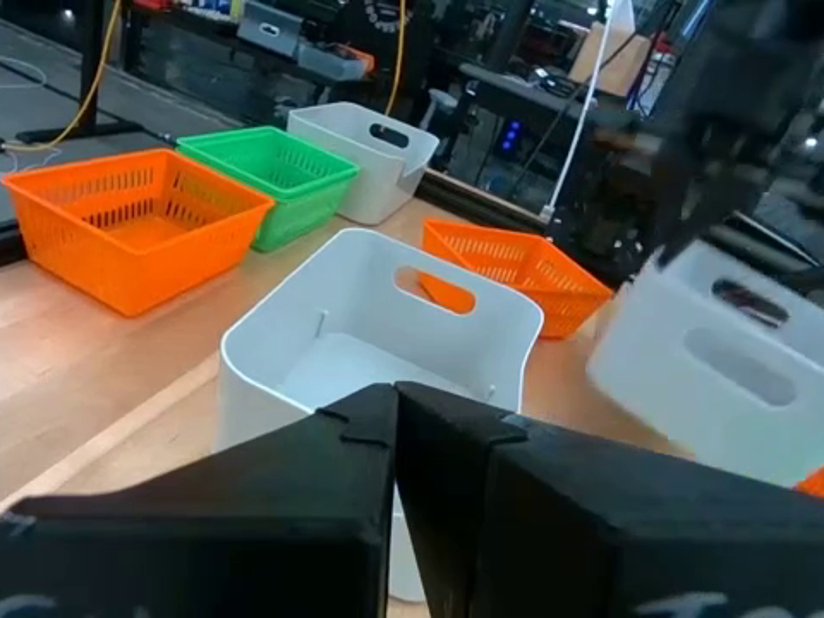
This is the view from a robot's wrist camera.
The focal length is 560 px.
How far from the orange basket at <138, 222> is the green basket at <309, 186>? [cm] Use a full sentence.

The distance separating the green basket at <309, 186> and the orange basket at <138, 222> is roughly 14.9 cm.

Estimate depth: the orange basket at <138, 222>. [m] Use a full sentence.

Relative to the camera, the orange basket at <138, 222> sits at a depth of 0.467 m.

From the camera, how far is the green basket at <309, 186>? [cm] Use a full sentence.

Looking through the camera, the green basket at <309, 186> is about 48.9 cm away.

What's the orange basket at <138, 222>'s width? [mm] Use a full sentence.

The real-world width of the orange basket at <138, 222> is close to 171 mm.

